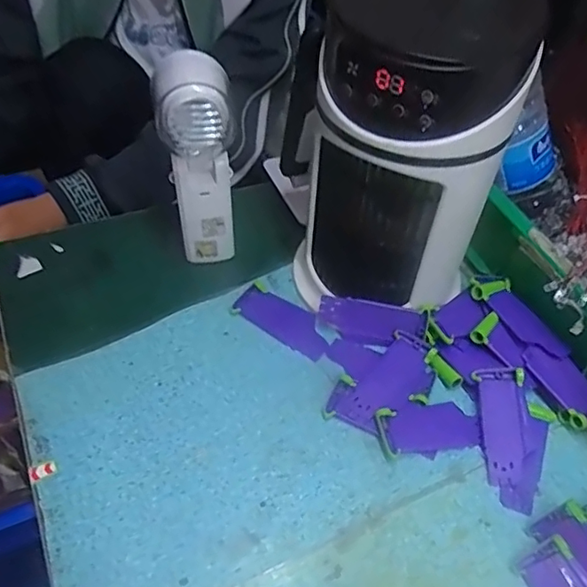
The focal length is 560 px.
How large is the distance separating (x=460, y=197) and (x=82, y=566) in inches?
13.58

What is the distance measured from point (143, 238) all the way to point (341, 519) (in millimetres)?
317

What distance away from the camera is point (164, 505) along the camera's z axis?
0.365m

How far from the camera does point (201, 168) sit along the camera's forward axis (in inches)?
18.10

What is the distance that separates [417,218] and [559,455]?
20.6cm

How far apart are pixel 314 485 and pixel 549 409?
19.7 cm

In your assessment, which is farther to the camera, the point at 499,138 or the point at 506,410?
the point at 506,410

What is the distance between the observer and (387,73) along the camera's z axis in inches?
13.53

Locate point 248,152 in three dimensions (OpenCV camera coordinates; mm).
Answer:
(-57, -180, 768)

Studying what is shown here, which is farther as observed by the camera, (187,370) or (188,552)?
(187,370)

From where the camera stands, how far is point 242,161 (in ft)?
2.505

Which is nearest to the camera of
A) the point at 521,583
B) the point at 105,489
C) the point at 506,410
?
the point at 521,583

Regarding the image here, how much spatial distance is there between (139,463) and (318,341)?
17.3 cm

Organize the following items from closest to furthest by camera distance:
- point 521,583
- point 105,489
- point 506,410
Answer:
point 521,583 < point 105,489 < point 506,410

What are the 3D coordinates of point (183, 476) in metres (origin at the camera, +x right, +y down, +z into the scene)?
(-0.076, 0.128, 0.379)

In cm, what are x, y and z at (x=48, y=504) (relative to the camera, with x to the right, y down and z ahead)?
(-16.2, 14.1, 36.2)

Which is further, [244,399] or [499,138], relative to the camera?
[244,399]

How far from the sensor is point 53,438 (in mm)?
397

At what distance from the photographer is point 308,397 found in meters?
0.427

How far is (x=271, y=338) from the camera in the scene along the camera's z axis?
0.468 metres

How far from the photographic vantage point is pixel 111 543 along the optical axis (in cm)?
34.7

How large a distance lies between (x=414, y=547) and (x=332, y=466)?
0.255 ft

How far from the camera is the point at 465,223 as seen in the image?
1.397 feet
